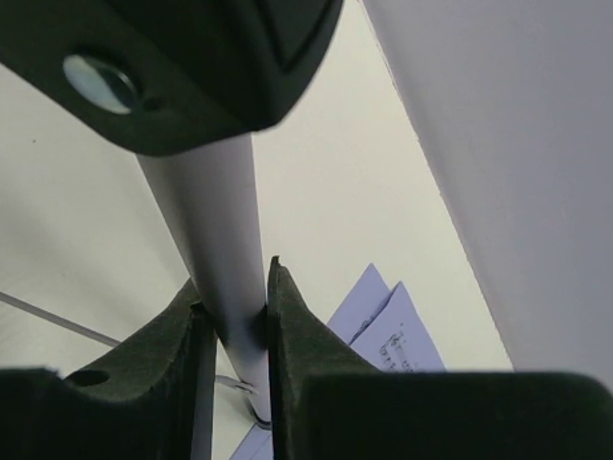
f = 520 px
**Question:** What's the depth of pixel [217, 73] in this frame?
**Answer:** 4.7 cm

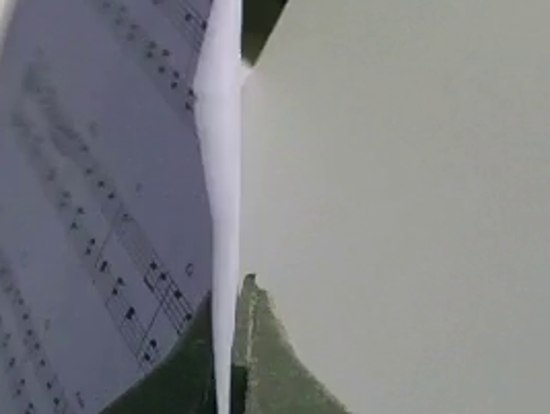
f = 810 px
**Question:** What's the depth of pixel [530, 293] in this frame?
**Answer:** 59.8 cm

